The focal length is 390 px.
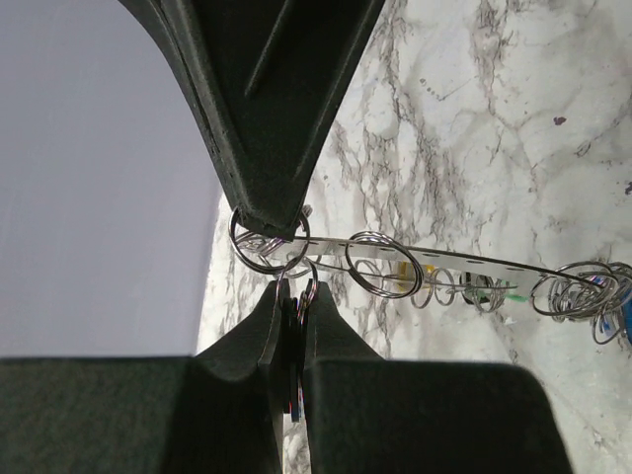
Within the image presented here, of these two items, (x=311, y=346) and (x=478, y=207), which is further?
(x=478, y=207)

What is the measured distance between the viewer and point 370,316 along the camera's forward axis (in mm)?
426

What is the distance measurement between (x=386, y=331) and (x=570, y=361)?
169mm

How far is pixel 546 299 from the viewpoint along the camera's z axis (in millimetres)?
301

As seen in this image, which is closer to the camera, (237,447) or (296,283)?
(237,447)

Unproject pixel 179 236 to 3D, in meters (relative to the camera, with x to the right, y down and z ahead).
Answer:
(-0.251, -0.009, 0.693)

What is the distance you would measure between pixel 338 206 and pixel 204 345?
36.7 cm

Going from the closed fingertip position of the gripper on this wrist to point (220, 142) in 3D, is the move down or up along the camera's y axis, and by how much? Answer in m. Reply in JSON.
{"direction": "up", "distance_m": 0.046}

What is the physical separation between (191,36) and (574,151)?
316 millimetres

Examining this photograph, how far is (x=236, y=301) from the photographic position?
0.62 m

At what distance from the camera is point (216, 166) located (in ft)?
0.38

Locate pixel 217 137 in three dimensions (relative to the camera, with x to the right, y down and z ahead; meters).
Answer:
(-0.028, -0.028, 0.106)

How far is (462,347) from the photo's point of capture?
0.35 m

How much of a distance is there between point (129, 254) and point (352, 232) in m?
0.39

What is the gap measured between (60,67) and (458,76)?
56.5 cm

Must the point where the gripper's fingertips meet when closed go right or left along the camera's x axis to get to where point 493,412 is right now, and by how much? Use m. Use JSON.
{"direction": "right", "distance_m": 0.021}

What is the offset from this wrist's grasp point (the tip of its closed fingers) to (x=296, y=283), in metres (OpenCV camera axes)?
(-0.023, 0.037, 0.367)

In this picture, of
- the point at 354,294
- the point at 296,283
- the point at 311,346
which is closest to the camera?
the point at 311,346

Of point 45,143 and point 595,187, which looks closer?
point 595,187

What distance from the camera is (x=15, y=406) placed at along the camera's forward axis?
0.104 feet

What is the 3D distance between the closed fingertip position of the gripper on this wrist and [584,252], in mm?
252

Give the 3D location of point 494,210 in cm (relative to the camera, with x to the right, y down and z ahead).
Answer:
(15.7, -2.8, 34.6)

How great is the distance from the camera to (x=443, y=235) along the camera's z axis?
1.241ft

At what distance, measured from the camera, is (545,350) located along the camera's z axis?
11.74 inches

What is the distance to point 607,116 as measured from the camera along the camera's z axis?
29.5cm

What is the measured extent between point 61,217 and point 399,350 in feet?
1.69

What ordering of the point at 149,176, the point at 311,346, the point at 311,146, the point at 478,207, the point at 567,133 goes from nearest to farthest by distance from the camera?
the point at 311,346 < the point at 311,146 < the point at 567,133 < the point at 478,207 < the point at 149,176
